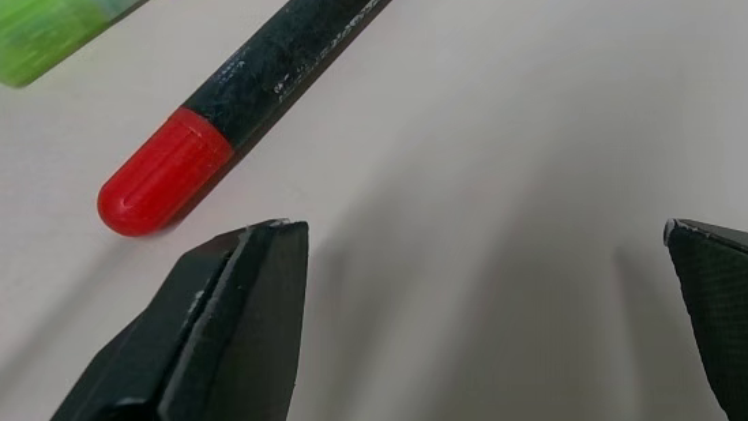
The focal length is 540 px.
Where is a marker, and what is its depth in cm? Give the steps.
Pixel: (237, 100)
Edges: (236, 53), (284, 101)
Apparent size = sqrt((284 - 236)^2 + (101 - 53)^2) = 68 px
Actual size ≈ 1.6 cm
Distance from the camera = focal length * actual size / apparent size = 540 * 1.6 / 68 = 12.7 cm
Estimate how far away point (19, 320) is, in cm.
11.2
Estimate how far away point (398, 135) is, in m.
0.138
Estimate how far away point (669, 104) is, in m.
0.143
